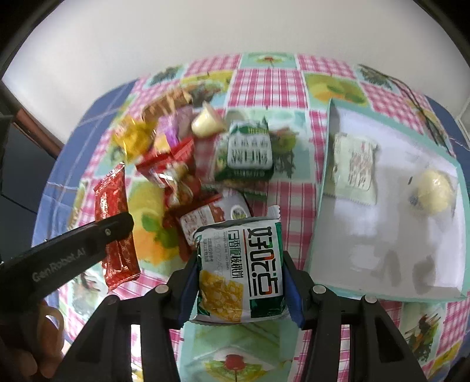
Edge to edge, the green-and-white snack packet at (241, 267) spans 48 millimeters.
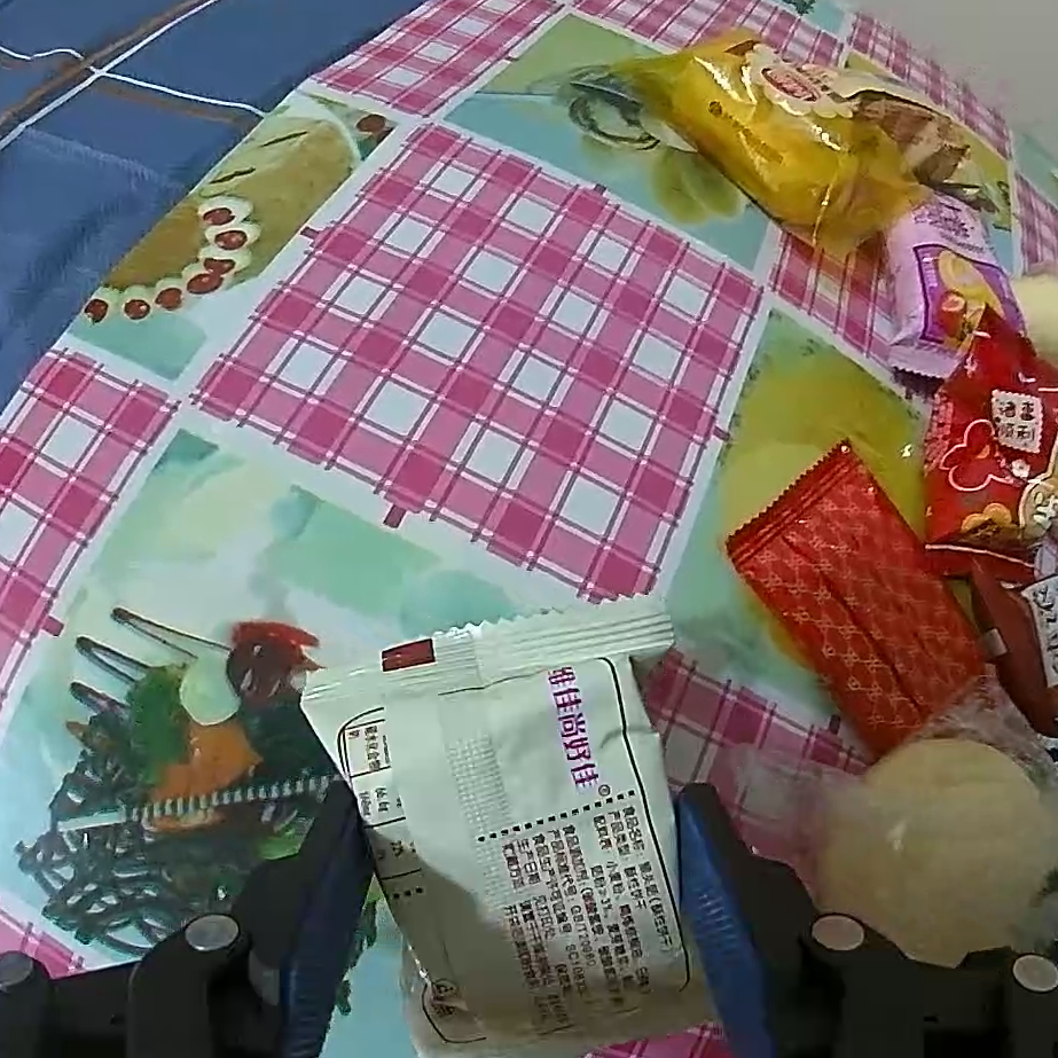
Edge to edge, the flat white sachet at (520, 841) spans 48 millimeters.
